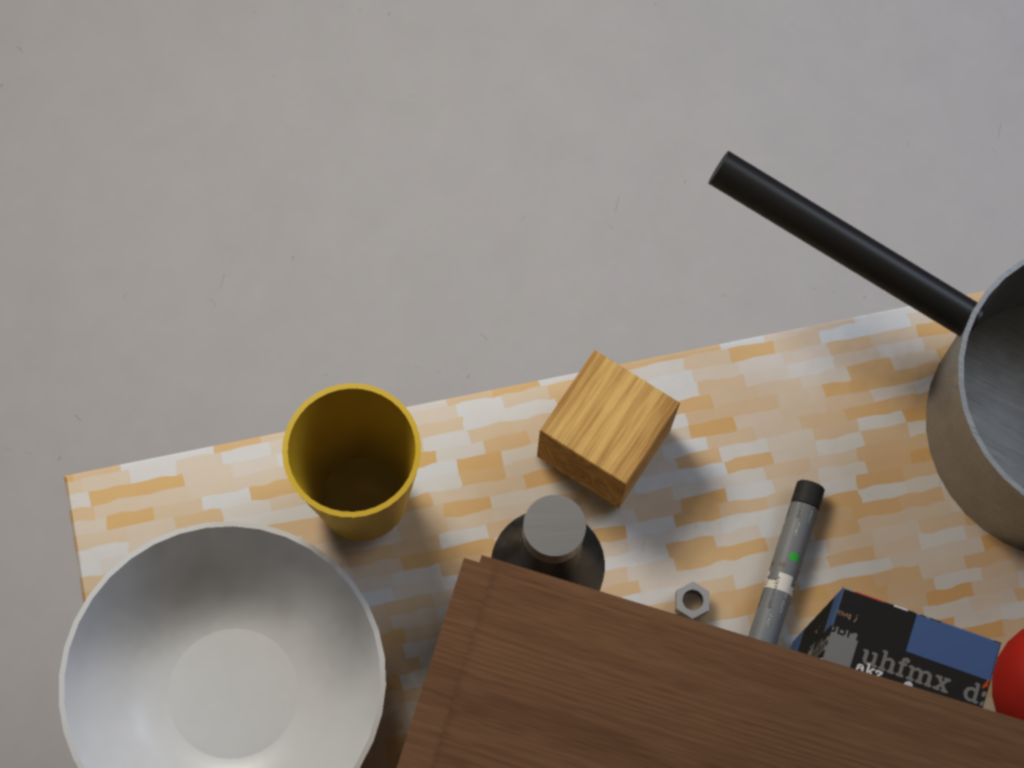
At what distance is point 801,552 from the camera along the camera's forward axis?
1.154 meters

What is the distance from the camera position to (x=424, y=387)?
1.832 metres

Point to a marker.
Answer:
[787,561]

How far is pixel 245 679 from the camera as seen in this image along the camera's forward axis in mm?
1138

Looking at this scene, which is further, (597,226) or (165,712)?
(597,226)

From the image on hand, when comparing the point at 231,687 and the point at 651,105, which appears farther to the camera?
the point at 651,105

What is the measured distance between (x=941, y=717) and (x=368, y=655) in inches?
14.98

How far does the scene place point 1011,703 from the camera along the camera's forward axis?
109.1 cm

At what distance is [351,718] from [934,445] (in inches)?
15.05

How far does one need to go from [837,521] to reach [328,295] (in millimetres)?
792

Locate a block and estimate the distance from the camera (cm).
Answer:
[606, 428], 112.9 cm

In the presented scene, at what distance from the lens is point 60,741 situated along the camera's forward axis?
1730 millimetres

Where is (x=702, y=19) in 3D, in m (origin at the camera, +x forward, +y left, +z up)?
(1.949, -0.189, 0.362)

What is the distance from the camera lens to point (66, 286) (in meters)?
1.855

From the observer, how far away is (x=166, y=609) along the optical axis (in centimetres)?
113.9

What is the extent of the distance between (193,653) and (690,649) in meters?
0.402

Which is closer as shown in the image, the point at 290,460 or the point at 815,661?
the point at 815,661

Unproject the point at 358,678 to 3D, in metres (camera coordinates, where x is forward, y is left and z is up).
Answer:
(1.115, 0.087, -0.168)

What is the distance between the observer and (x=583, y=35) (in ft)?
6.369
